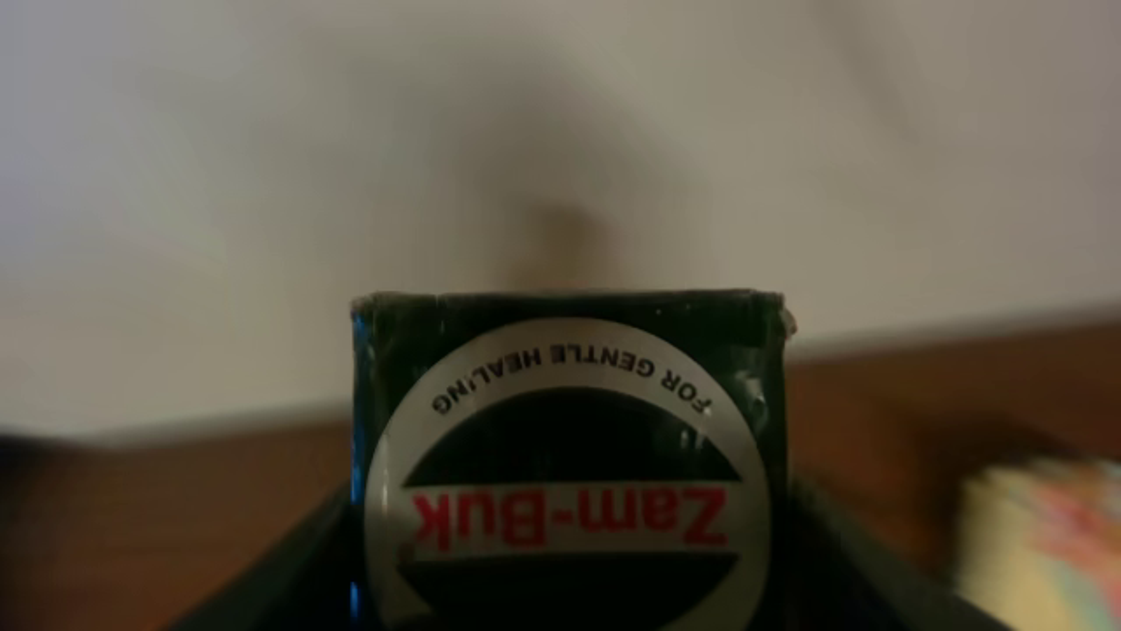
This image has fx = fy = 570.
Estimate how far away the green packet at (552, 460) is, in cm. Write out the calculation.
True size ≈ 5.9 cm
Opposite edges: (354, 460), (785, 460)
Apparent size = 785 - 354 = 431 px
Distance from the camera = focal length * true size / apparent size = 570 * 5.9 / 431 = 7.8 cm
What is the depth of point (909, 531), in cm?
29.2
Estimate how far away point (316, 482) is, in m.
0.269
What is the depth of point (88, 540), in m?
0.246
